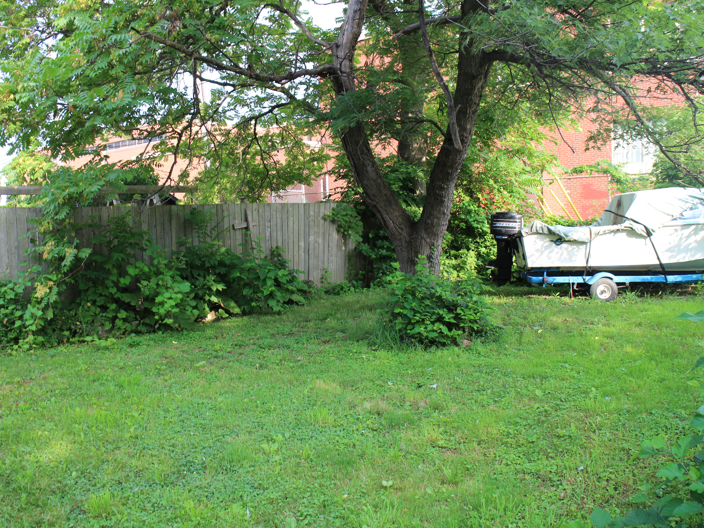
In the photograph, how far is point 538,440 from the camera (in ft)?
12.2

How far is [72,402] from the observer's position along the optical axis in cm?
462

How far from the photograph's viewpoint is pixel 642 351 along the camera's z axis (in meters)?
5.55

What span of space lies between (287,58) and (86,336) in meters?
5.07

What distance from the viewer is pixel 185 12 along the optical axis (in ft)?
22.0

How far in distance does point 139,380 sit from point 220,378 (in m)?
0.82

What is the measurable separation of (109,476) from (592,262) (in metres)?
8.01

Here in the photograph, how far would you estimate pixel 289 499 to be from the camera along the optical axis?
10.2 feet

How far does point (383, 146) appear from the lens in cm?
814

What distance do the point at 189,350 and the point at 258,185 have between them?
4.36 m

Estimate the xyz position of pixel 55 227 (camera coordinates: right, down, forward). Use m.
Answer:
(-3.93, -0.48, 6.64)

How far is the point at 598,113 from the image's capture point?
21.9 feet

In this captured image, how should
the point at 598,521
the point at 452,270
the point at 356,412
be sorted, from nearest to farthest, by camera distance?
the point at 598,521, the point at 356,412, the point at 452,270

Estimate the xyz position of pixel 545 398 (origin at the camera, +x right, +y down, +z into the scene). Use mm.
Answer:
(1708, 1190, 4482)

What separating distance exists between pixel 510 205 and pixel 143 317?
27.8 feet

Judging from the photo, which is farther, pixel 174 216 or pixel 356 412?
pixel 174 216

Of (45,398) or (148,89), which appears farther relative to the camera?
(148,89)

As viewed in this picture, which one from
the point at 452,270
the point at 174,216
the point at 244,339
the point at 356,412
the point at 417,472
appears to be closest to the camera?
the point at 417,472

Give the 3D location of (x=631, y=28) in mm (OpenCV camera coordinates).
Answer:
(2805, -2365, 5098)

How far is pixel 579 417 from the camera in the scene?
404 cm

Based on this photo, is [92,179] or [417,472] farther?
[92,179]

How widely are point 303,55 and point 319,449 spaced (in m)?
6.57

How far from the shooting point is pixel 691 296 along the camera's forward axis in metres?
8.66
